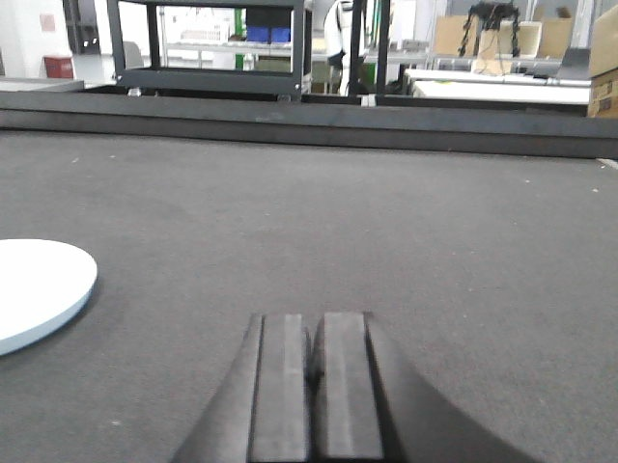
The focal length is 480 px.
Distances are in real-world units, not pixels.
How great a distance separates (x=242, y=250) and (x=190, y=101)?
0.58m

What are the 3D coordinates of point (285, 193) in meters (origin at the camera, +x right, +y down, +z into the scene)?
(-0.035, -0.033, 0.726)

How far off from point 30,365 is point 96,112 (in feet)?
2.67

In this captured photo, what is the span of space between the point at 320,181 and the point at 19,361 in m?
0.51

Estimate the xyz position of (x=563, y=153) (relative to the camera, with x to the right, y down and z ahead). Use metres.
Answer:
(0.499, -0.120, 0.943)

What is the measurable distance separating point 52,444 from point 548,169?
0.85m

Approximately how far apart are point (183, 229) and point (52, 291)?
0.19m

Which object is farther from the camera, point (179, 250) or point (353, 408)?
point (179, 250)

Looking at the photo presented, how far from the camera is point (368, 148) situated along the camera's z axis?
3.278ft

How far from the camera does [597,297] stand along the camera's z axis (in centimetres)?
46.0

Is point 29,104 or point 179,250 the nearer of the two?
point 179,250

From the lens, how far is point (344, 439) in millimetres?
77

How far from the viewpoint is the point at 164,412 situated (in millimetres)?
314

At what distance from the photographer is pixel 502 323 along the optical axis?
418 millimetres

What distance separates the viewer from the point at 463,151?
973 mm

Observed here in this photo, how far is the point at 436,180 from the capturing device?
2.607 ft

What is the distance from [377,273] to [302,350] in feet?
1.34

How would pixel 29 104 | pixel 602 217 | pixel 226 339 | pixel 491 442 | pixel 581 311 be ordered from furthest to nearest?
pixel 29 104
pixel 602 217
pixel 581 311
pixel 226 339
pixel 491 442

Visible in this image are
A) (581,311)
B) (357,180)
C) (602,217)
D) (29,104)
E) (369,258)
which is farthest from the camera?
(29,104)

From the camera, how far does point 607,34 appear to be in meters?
1.02

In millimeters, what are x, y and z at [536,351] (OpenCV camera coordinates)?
(180, 108, 381)

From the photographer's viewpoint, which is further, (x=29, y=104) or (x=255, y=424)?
(x=29, y=104)

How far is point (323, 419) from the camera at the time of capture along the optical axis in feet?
0.27
